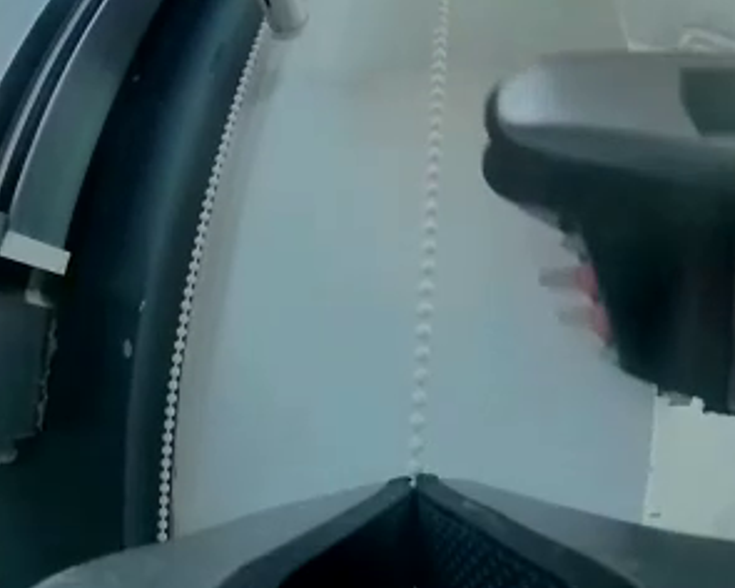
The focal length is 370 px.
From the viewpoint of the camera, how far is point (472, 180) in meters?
0.174

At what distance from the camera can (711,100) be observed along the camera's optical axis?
58mm

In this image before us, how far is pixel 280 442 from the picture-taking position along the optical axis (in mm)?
161

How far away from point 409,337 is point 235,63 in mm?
175

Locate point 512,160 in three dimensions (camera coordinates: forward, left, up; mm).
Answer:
(97, -40, 38)

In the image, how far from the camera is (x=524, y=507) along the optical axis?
0.080 meters

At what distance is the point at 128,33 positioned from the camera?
0.149 meters

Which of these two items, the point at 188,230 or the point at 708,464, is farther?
the point at 708,464

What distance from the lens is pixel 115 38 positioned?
0.471 feet

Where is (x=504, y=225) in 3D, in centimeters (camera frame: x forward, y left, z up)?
(16.7, -6.4, 3.2)

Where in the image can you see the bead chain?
(434, 168)

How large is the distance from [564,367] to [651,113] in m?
0.115

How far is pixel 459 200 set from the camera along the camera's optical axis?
173 mm

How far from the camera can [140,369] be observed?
0.481ft

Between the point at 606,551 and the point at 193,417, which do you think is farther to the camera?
the point at 193,417

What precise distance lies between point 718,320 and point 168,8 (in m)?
0.300

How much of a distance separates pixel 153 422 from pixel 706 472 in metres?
2.186

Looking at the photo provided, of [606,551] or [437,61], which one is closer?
[606,551]
